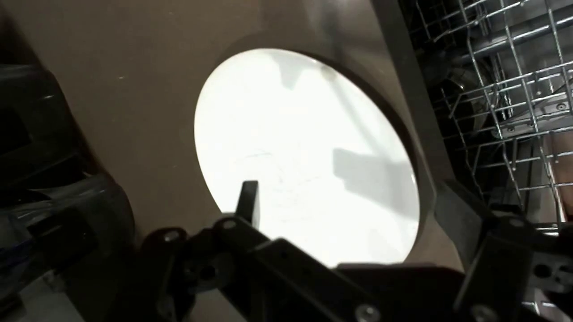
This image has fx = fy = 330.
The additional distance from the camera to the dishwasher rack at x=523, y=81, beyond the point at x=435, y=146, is 7.4 inches.
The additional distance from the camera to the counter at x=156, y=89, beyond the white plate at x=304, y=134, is 3.9 inches.
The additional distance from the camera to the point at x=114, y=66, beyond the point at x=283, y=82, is 5.5 inches.
